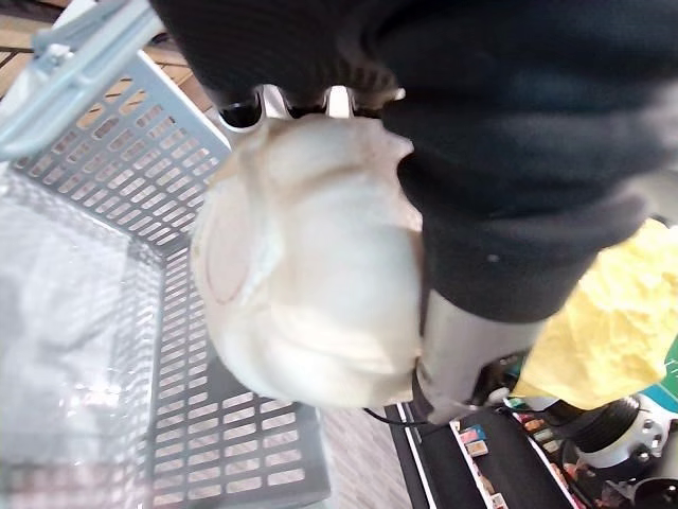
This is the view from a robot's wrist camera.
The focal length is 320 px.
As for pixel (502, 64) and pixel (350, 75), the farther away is pixel (350, 75).
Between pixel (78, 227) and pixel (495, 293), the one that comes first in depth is pixel (495, 293).
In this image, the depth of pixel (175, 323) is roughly 37 centimetres.
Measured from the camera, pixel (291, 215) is 8 centimetres away.
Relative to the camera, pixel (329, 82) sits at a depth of 7 centimetres.
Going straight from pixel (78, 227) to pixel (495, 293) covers 42 centimetres.
